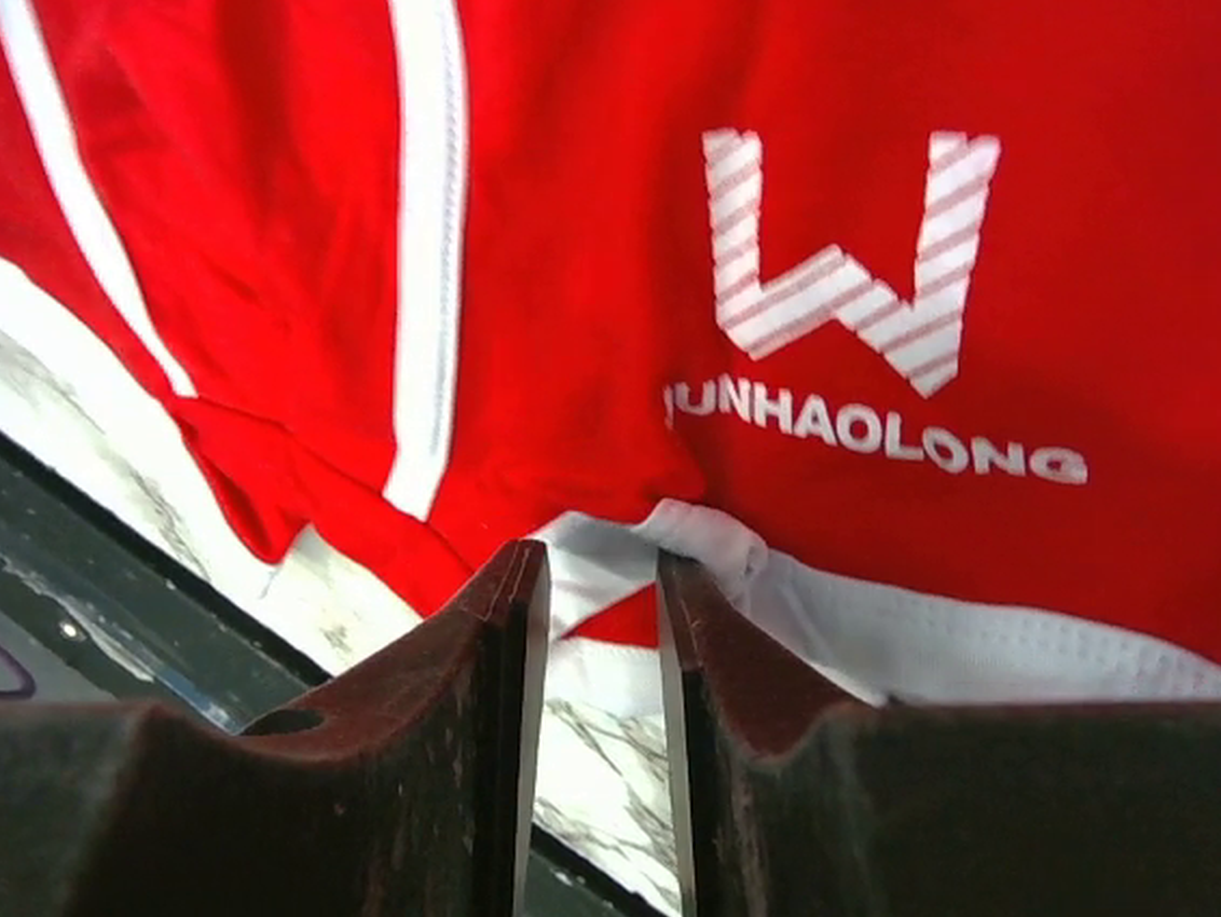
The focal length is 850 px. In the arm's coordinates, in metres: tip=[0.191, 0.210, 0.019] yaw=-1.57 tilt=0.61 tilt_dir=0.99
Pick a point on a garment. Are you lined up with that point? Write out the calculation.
Garment: at (410, 206)
Where the gripper would land if lowered straight down: (603, 559)
Offset right in the picture ≈ -0.028 m
Offset up in the picture ≈ 0.060 m
Picture right, in the arm's axes = (cos(yaw), sin(yaw)) = (cos(-1.57), sin(-1.57)) = (0.001, -1.000)
Picture up, in the arm's axes = (-sin(yaw), cos(yaw)) = (1.000, 0.001)
Move = offset right · picture right + offset up · picture up = -0.028 · (0.001, -1.000) + 0.060 · (1.000, 0.001) = (0.060, 0.028) m
Goal = tip + move = (0.191, 0.210) + (0.060, 0.028) = (0.251, 0.238) m
Length of the move = √(0.060² + 0.028²) = 0.066 m
Lined up (within 0.02 m)? 0.066 ≥ 0.02, so no
